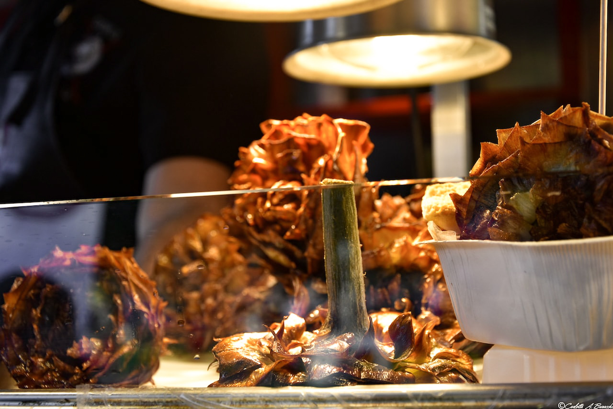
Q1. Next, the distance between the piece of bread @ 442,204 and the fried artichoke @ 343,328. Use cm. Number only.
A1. 8.2

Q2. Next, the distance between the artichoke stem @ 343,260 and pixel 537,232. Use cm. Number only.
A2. 10.3

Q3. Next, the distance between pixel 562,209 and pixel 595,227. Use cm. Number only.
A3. 1.7

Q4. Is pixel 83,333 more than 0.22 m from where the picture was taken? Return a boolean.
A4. True

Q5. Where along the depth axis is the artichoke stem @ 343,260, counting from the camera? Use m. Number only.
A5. 0.446

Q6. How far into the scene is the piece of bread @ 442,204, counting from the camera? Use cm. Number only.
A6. 43.6

